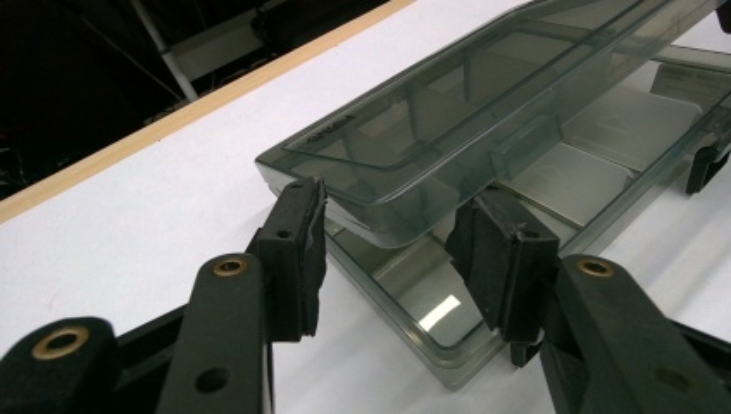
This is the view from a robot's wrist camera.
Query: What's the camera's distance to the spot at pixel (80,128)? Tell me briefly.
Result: Approximately 143.2 cm.
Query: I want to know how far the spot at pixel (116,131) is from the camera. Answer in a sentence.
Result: Its depth is about 144.4 cm.
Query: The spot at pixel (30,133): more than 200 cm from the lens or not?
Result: no
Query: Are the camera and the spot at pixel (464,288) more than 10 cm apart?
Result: yes
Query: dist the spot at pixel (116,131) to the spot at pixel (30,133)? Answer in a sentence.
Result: They're about 34.6 cm apart.
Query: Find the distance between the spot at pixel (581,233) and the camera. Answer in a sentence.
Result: The camera is 11.4 cm from the spot at pixel (581,233).
